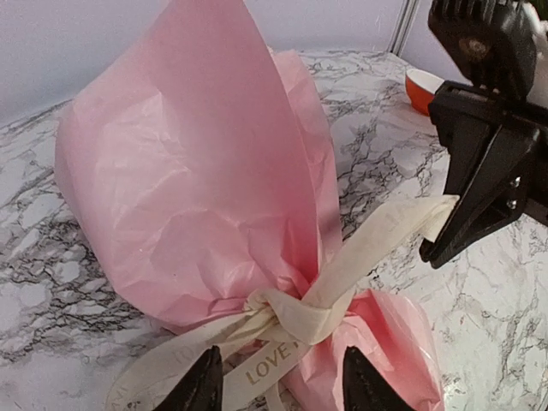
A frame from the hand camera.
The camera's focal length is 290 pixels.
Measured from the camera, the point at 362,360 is 7.9cm away.
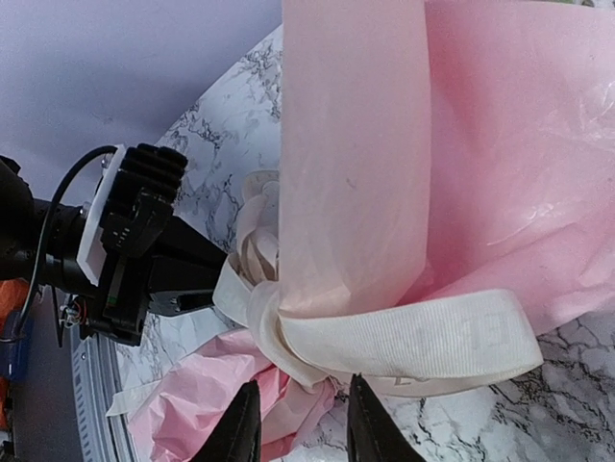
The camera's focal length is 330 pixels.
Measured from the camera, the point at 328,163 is 9.5cm away.
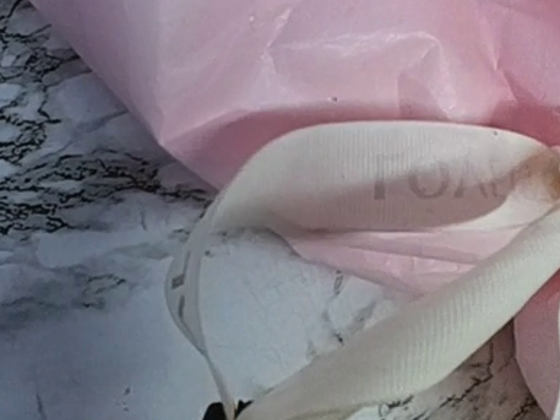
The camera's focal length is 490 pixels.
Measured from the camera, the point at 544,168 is 11.7cm away.
